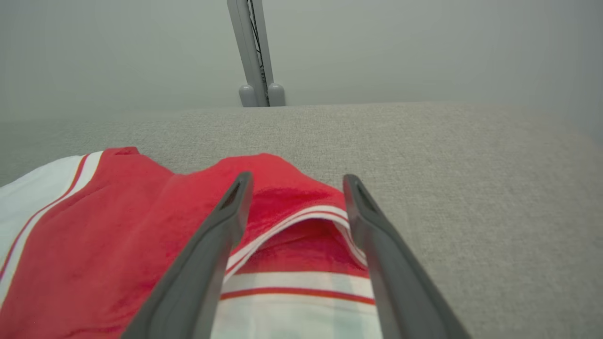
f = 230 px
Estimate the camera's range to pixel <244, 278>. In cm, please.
From the lens, pixel <244, 278> is about 13.3 centimeters away.
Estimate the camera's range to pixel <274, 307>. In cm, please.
From the lens, pixel <274, 307> is about 12.9 centimeters away.
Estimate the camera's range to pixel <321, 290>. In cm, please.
From the lens, pixel <321, 290> is about 12.8 centimeters away.
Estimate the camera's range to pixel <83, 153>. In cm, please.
From the lens, pixel <83, 153> is about 23.9 centimeters away.
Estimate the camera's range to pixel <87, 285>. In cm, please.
From the lens, pixel <87, 285> is about 11.3 centimeters away.
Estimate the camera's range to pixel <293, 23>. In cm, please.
From the lens, pixel <293, 23> is about 44.7 centimeters away.
